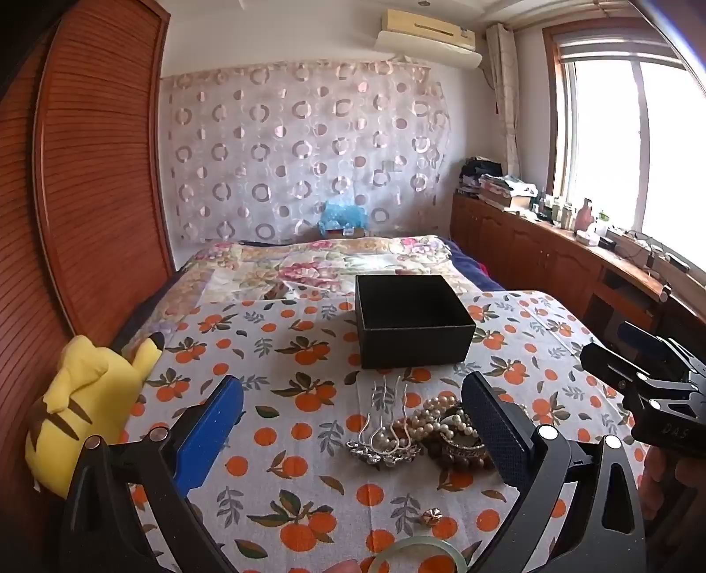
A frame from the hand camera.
distance camera to the spot at pixel (199, 421) (centimeters) = 7.1
the spot at pixel (460, 322) observed depth (centimeters) = 31.4
camera depth of the spot at pixel (385, 462) (centimeters) = 19.5
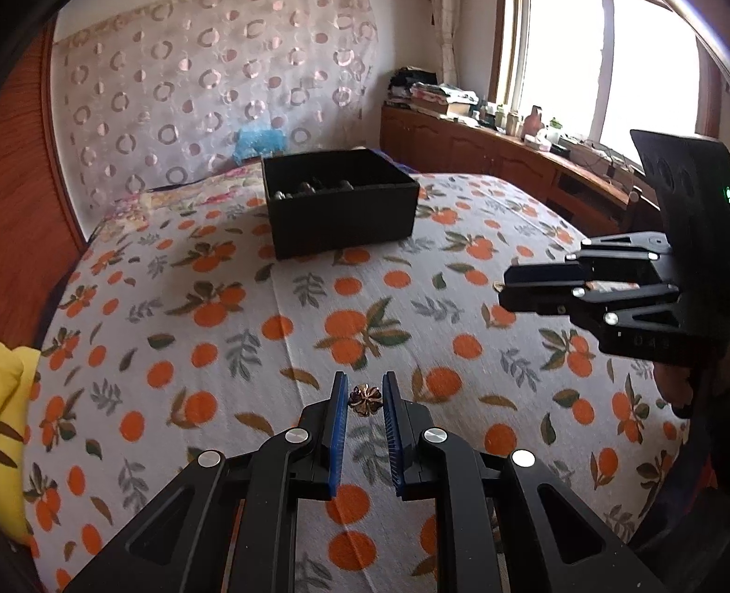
distance camera to the spot at pixel (583, 474) (centimeters) = 10.8
the spot at pixel (458, 113) observed depth (centimeters) = 151.8
camera depth of the spot at pixel (236, 247) (centimeters) = 24.8
